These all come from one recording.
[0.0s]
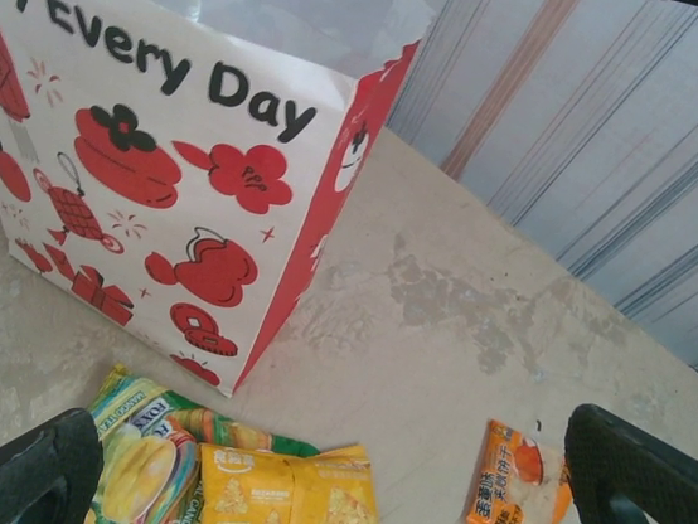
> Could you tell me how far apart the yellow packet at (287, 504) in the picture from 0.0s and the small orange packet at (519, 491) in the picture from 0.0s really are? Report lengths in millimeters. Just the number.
196
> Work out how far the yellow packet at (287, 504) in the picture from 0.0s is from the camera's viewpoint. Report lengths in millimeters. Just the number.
298
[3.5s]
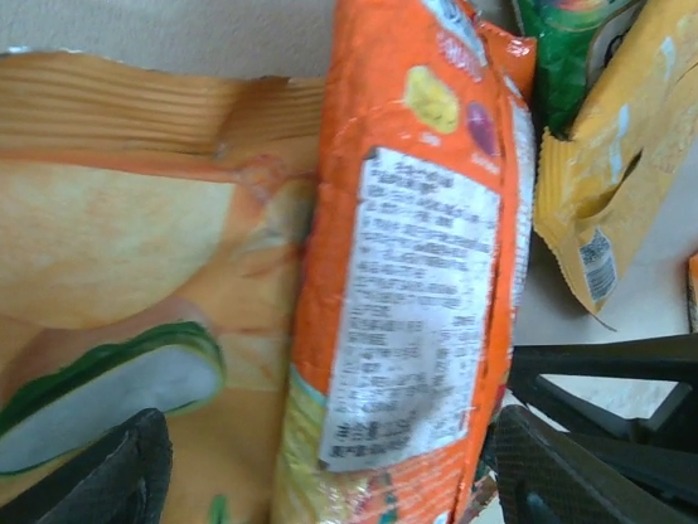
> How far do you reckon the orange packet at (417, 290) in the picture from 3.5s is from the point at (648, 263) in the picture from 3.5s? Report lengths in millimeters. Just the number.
242
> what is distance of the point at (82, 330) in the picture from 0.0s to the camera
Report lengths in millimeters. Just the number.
354
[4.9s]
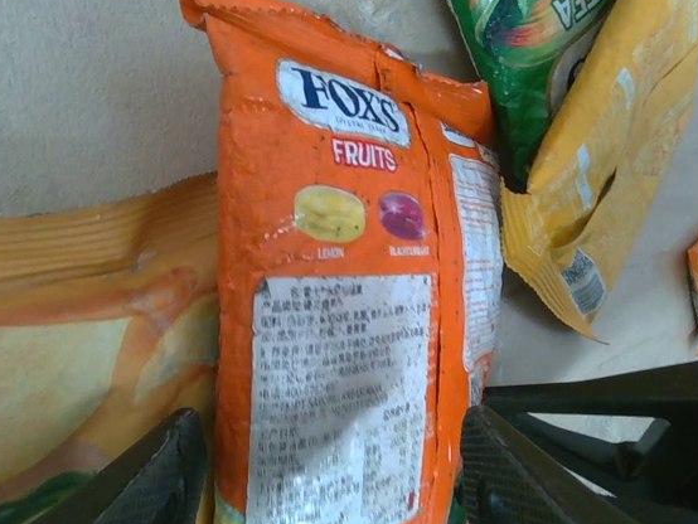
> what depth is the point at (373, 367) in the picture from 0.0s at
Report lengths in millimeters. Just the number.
425
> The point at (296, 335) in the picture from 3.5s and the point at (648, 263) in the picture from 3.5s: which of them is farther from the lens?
point at (648, 263) in the picture from 3.5s
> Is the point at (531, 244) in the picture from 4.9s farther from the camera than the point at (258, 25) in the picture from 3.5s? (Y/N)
Y
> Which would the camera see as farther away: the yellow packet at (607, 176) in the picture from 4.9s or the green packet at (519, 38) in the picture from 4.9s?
yellow packet
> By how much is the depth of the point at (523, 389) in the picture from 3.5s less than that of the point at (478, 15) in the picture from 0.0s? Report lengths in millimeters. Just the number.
413
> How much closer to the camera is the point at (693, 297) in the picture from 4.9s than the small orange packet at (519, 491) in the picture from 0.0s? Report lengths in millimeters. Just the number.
73
